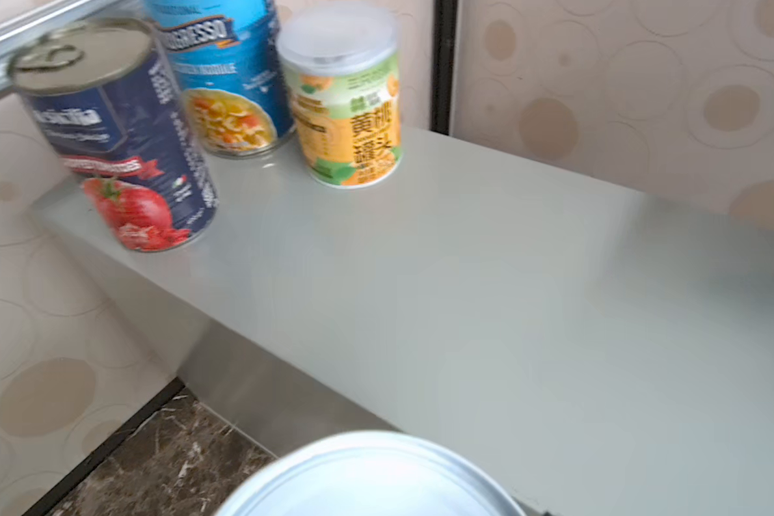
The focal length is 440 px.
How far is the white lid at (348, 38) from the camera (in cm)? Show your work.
True span ~ 7.0 cm
Edges: (278, 38), (397, 38)
Span in pixels = 397 - 278 = 119 px
Distance = focal length * true span / span in pixels = 440 * 7.0 / 119 = 25.9 cm
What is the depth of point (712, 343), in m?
0.218
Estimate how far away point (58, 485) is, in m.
0.576
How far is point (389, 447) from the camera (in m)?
0.086
